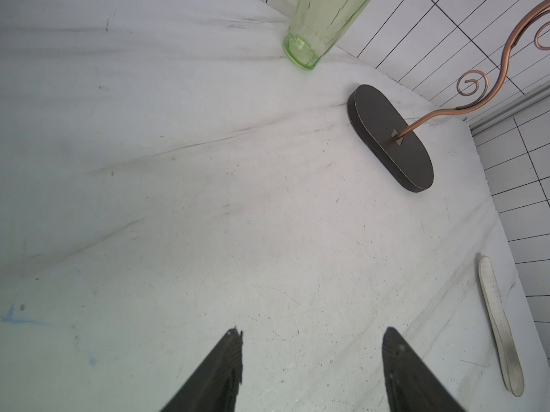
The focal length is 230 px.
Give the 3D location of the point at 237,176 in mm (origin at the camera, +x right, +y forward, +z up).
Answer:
(-38, 258, 30)

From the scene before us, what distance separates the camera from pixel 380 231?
33.3 centimetres

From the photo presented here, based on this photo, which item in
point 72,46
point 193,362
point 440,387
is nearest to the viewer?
point 440,387

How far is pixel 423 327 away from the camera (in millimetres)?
316

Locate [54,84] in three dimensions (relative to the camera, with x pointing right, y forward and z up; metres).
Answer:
(-0.176, 0.213, 0.092)

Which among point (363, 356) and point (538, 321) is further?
point (538, 321)

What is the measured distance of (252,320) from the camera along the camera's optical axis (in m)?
0.220

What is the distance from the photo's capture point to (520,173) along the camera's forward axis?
57.2 centimetres

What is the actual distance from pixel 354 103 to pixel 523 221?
2.026 ft

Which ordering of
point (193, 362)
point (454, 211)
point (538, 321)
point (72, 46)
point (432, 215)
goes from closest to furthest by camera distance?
1. point (193, 362)
2. point (72, 46)
3. point (432, 215)
4. point (454, 211)
5. point (538, 321)

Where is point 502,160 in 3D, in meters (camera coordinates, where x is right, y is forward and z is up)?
(0.682, 0.614, 0.129)

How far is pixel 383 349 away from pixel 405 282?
0.975ft

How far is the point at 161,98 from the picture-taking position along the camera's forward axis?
24.8 centimetres

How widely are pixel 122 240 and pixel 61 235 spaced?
0.114ft

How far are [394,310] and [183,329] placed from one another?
0.857 feet

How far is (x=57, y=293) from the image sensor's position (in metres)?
0.175

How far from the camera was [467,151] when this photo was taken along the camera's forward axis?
59.6cm

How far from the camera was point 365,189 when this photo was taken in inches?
13.69

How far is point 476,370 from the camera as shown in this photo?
0.341 meters

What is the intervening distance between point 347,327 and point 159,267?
20.5 cm

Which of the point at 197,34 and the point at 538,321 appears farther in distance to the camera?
the point at 538,321

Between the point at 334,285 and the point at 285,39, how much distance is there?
0.340m

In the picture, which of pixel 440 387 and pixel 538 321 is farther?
pixel 538 321
